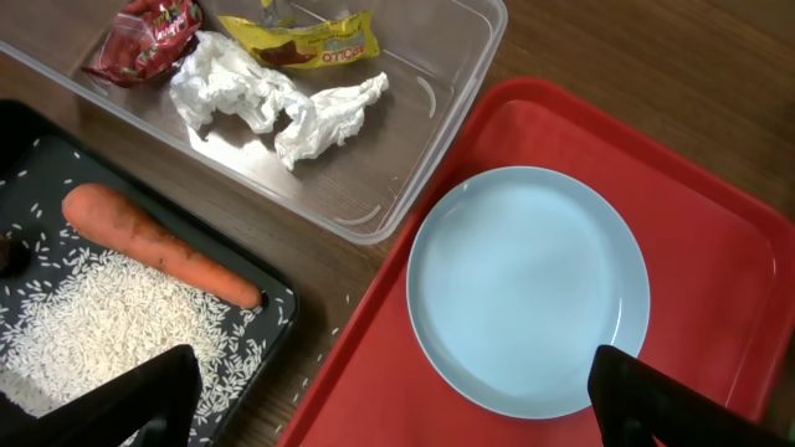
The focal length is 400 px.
Question: How far is the carrot from me, looking through this camera?
[A] 28.1 centimeters [B] 14.2 centimeters [C] 55.5 centimeters
Answer: [A]

Question: How far is the black tray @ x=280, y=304 from me, looking through this camera?
[A] 30.3 centimeters [B] 60.8 centimeters
Answer: [A]

Question: L/R offset to the carrot from the tips?
[A] 17.0 centimeters right [B] 17.0 centimeters left
Answer: [B]

